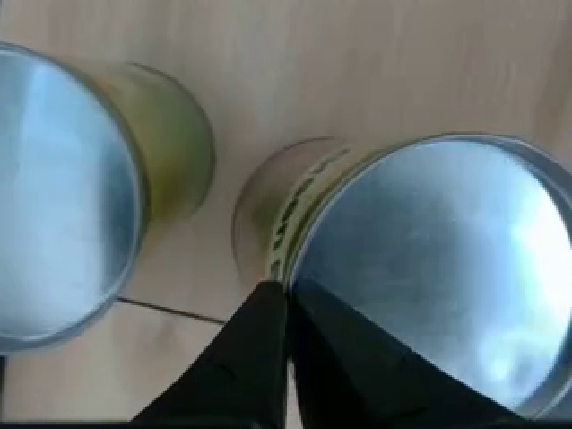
How distant is the spot at (x=92, y=250) from the spot at (x=513, y=185)? Answer in centimeters. Roughly is fine.
9 centimetres.
Of the two, the spot at (x=513, y=185) and the spot at (x=556, y=119), which one is farther back?
The spot at (x=556, y=119).
Give me the depth of the spot at (x=85, y=293). Answer in centimeters. Roughly is fine.
12 centimetres.
Distance of the spot at (x=124, y=234) from the lens? Answer in centimeters. Roughly is fine.
12 centimetres.
For this image, determine the depth of the spot at (x=78, y=81). Answer in centimeters. Roughly is fine.
11 centimetres.
Would the spot at (x=92, y=250) be more than 6.4 centimetres from the camera in this shot? Write 1 for yes and 0 for no.
1
